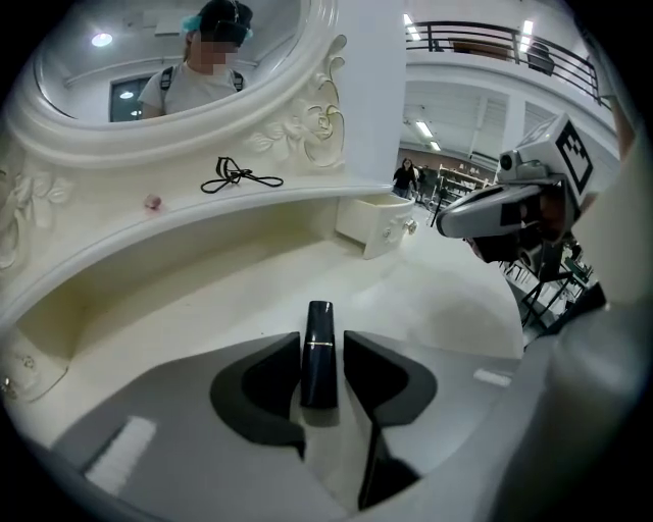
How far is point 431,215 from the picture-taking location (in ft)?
10.099

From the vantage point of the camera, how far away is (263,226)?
23.8 cm

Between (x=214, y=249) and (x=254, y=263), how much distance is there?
73 millimetres

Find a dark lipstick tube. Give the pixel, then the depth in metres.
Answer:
(318, 352), 0.096 metres

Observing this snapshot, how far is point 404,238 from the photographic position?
0.292 meters

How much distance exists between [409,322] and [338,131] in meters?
0.368

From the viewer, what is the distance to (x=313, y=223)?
0.256 metres

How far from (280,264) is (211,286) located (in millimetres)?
82

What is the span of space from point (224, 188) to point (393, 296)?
21.6 centimetres

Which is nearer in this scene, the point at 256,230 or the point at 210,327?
the point at 210,327

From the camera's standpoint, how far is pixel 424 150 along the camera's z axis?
10.135ft

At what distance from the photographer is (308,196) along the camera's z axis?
15.6 centimetres

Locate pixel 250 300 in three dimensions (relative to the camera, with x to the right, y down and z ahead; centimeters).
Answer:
(-7.0, 4.1, 13.7)

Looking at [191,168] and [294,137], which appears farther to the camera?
[294,137]

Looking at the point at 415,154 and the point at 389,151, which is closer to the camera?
the point at 389,151

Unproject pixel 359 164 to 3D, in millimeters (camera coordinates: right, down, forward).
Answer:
(117, -300, 441)

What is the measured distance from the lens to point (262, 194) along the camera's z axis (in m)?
0.126

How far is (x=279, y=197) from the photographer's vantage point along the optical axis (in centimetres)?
13.6
